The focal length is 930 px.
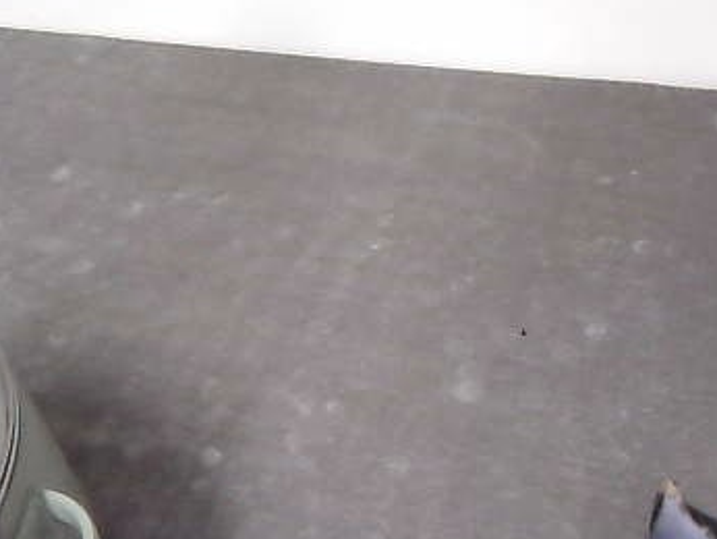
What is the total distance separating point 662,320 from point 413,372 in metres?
0.150

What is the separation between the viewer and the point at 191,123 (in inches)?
29.53

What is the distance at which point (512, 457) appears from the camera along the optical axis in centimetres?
48.6

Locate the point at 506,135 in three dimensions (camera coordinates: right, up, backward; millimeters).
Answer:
(110, 99, -707)

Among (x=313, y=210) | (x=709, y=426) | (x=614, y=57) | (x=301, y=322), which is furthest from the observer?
(x=614, y=57)

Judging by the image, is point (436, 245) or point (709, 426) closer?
point (709, 426)

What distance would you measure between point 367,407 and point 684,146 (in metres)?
0.321

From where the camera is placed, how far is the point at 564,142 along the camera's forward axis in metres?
0.694

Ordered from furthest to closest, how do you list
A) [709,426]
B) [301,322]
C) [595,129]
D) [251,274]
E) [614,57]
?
[614,57] → [595,129] → [251,274] → [301,322] → [709,426]

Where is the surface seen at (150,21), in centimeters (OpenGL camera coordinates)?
(-18.7, 22.2, -85.5)

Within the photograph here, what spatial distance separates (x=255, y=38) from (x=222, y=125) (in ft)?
0.415

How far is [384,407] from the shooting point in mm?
516

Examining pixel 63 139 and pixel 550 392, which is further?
pixel 63 139

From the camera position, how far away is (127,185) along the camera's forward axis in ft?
2.268

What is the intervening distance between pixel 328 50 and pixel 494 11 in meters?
0.148

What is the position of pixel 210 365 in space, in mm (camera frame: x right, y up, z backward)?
(-88, -57, -550)

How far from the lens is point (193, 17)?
83.8 cm

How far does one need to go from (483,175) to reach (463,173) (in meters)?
0.015

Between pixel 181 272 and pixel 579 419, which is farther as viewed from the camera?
pixel 181 272

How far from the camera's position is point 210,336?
1.864 feet

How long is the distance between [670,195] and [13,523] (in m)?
0.476

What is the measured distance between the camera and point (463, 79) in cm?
77.2

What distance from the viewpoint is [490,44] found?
0.772 metres
